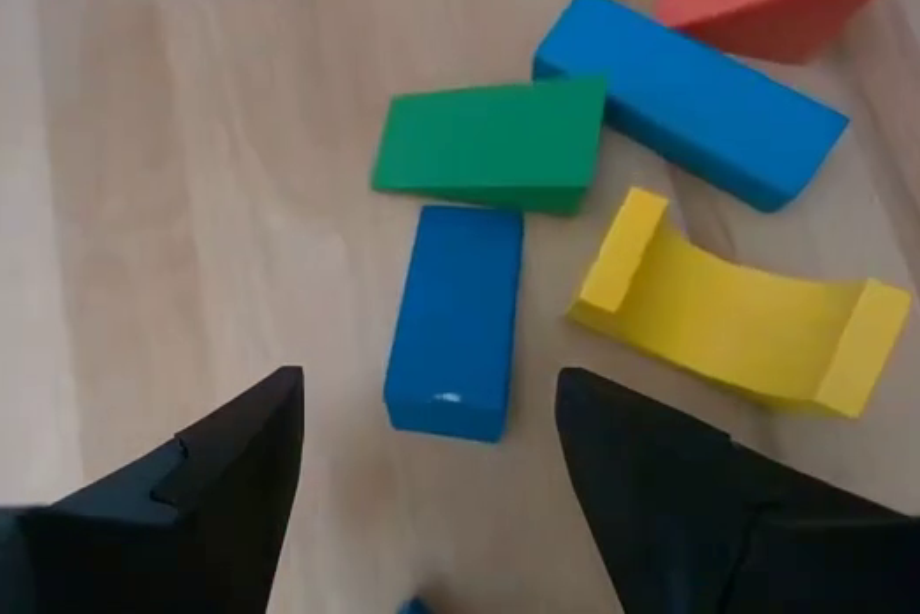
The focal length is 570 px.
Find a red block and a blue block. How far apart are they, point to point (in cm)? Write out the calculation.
Red block: at (774, 21), depth ≈ 14.2 cm
Blue block: at (723, 120), depth ≈ 14.2 cm
Offset in the image plane ≈ 2.8 cm
Depth offset = 14.2 - 14.2 = 0.0 cm
Straight-line distance = √(offset in the image plane² + depth offset²) = √(2.8² + 0.0²) = 2.8 cm
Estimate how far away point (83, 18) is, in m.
0.200
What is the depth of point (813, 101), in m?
0.138
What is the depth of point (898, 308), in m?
0.115
